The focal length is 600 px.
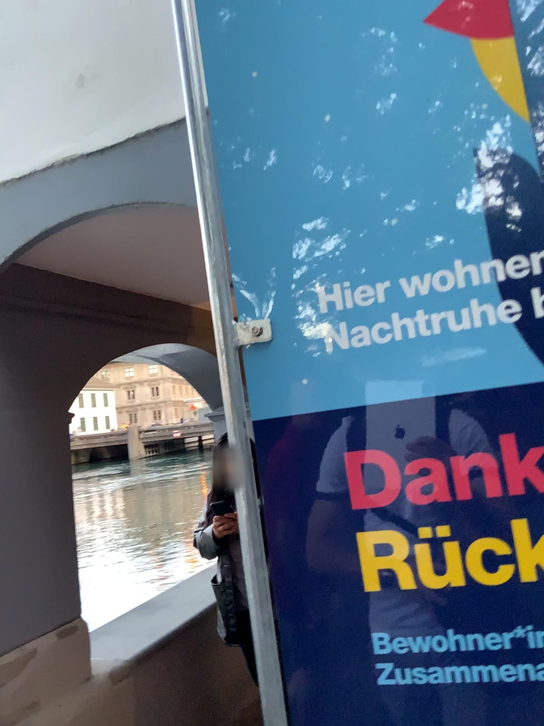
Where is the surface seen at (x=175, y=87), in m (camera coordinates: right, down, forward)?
(-0.26, -0.72, 1.62)

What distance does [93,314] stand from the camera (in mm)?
2488

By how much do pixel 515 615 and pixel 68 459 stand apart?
6.16 feet

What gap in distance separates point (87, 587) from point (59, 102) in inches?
90.4

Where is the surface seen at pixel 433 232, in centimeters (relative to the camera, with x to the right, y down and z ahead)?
(20, -15, 73)

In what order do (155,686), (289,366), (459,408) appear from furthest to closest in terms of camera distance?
1. (155,686)
2. (289,366)
3. (459,408)

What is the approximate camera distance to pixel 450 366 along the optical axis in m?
0.72

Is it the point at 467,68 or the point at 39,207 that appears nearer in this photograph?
the point at 467,68

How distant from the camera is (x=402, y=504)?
0.72 metres

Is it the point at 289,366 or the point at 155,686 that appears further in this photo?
the point at 155,686

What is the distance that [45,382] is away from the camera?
222 cm

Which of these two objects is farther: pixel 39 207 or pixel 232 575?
pixel 232 575

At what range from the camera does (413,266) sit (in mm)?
736

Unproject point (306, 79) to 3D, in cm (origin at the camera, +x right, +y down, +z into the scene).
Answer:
(5, -36, 78)

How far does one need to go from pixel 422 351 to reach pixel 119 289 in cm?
208

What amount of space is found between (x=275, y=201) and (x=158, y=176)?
97 cm

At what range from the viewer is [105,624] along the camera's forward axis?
2.61m

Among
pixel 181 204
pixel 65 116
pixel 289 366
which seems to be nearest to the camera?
pixel 289 366

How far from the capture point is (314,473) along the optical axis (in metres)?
0.75

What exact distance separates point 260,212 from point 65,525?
5.75 ft

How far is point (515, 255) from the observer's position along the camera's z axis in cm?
71

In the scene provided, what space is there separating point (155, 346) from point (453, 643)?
2265 millimetres

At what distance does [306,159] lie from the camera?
78 centimetres
